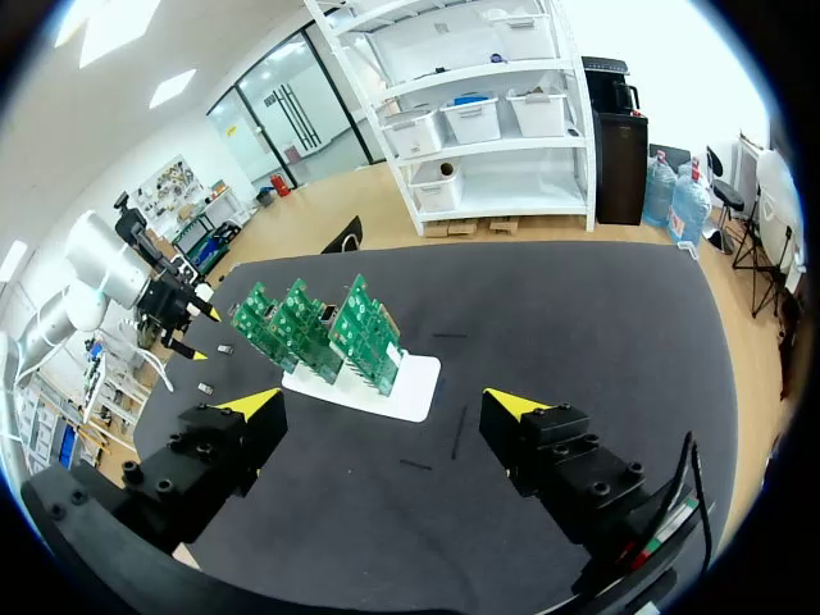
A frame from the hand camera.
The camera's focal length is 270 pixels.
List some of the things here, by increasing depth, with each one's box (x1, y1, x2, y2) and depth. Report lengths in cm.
- green circuit board: [331, 274, 401, 396]; 22.6 cm
- green circuit board: [269, 278, 343, 384]; 25.7 cm
- white plastic board holder: [282, 351, 441, 423]; 28.3 cm
- green circuit board: [232, 283, 299, 373]; 28.4 cm
- white plastic storage bin: [506, 90, 568, 137]; 92.4 cm
- white metal shelf: [395, 124, 587, 167]; 107.8 cm
- white plastic storage bin: [441, 97, 500, 145]; 108.7 cm
- white plastic storage bin: [382, 108, 443, 158]; 118.5 cm
- white plastic storage bin: [409, 160, 464, 213]; 143.8 cm
- white metal shelf: [419, 170, 587, 222]; 156.2 cm
- red fire extinguisher: [270, 174, 291, 197]; 395.8 cm

